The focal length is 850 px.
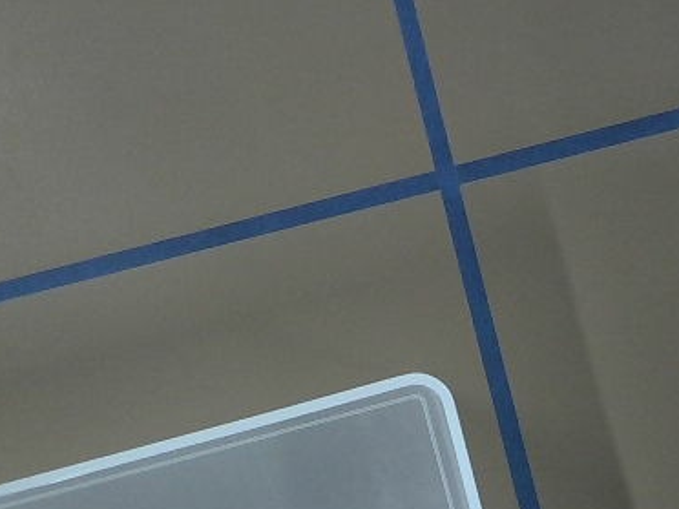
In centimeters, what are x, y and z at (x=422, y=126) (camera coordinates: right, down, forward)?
(4.2, -6.5, 42.9)

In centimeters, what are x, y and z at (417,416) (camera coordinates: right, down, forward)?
(3.8, 8.0, 41.7)

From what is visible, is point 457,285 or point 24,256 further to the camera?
point 24,256

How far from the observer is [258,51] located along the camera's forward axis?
44.2 centimetres

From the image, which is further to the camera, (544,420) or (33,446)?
(33,446)

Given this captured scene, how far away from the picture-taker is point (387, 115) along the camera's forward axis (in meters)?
0.43

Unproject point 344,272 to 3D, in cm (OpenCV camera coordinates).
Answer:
(0.2, 0.9, 42.8)

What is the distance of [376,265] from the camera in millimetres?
426

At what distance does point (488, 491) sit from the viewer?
0.41 meters

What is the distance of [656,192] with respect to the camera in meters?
0.41

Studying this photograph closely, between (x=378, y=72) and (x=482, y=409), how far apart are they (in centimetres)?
17.8

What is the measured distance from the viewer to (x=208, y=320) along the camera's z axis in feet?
1.43

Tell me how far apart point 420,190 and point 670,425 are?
16.9 centimetres

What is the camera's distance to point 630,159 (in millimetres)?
414

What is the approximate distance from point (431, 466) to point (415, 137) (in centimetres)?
16.4

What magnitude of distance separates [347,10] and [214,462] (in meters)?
0.24

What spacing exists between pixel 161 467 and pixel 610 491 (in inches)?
8.75

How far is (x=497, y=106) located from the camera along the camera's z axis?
1.394 feet

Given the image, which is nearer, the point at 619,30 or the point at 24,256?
the point at 619,30

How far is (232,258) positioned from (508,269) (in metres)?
0.14

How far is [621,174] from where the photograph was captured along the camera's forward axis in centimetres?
41.4
